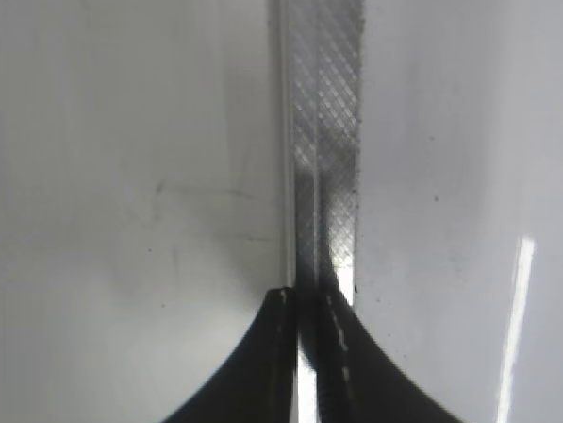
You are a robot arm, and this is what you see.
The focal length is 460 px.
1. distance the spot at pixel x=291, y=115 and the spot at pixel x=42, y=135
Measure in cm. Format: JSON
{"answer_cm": 5.3}
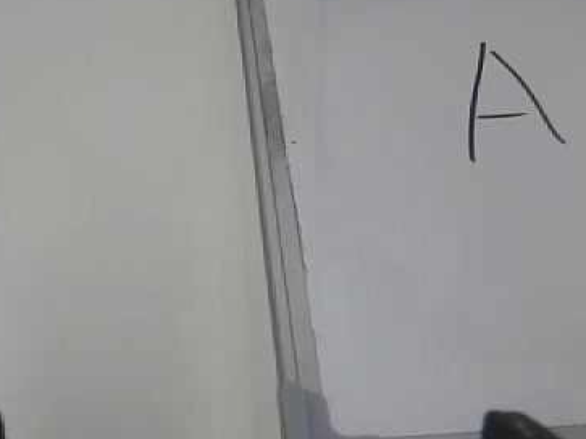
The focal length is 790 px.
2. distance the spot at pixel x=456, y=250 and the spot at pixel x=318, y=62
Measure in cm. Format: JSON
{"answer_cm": 17.2}
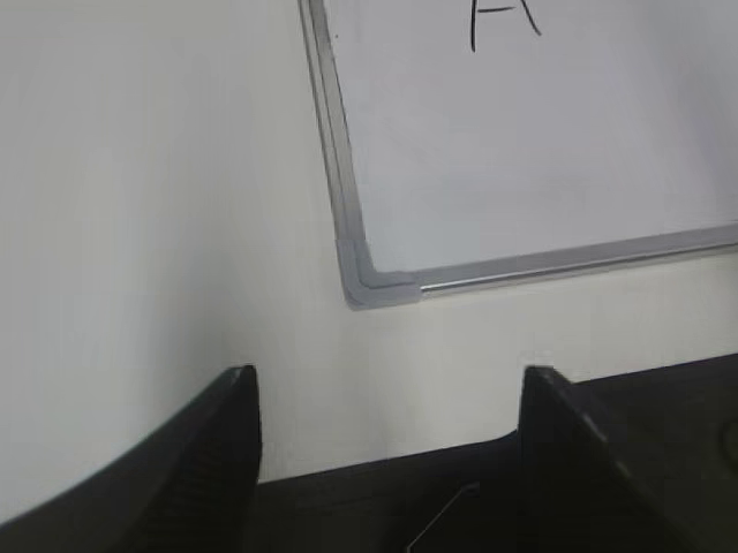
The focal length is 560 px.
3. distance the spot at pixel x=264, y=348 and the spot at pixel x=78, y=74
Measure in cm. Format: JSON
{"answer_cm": 24.1}
